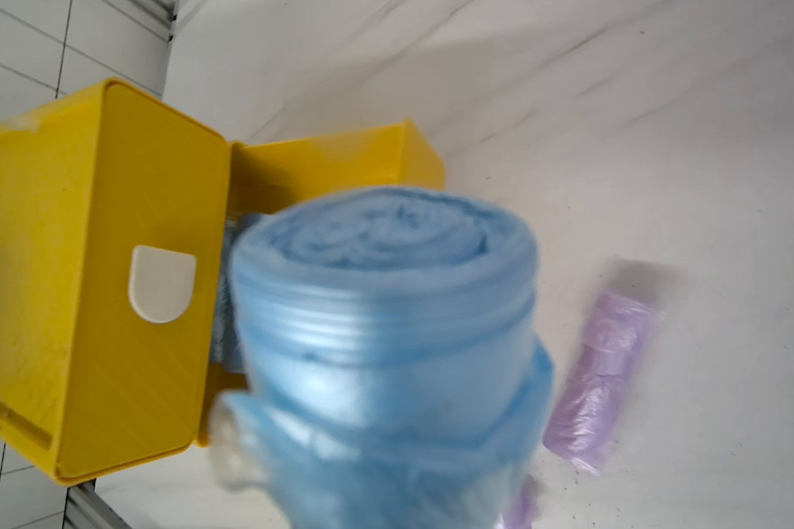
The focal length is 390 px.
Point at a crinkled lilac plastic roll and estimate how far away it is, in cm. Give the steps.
Location: (619, 326)
Endpoints: (570, 460), (630, 298)
Apparent size = sqrt((630 - 570)^2 + (460 - 298)^2) = 173 px
Actual size ≈ 10.1 cm
Distance from the camera = focal length * actual size / apparent size = 390 * 10.1 / 173 = 22.8 cm
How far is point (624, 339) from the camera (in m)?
0.238
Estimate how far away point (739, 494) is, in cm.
22.9
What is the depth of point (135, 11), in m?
0.597
